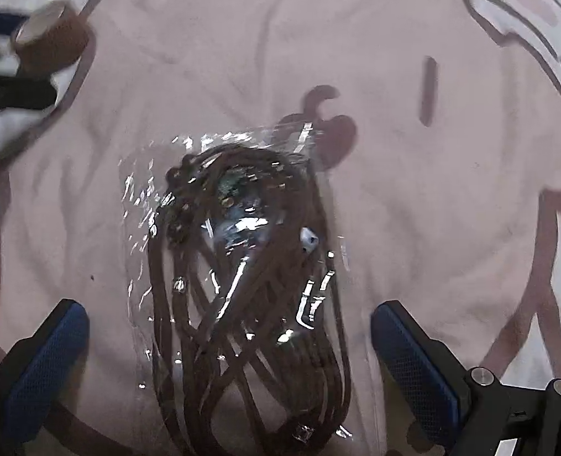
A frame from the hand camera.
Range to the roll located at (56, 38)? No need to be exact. 12 cm
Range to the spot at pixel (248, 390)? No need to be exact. 10 cm
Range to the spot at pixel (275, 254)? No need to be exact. 11 cm
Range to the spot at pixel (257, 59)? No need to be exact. 14 cm
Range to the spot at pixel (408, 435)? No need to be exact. 10 cm
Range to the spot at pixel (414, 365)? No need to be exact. 8 cm
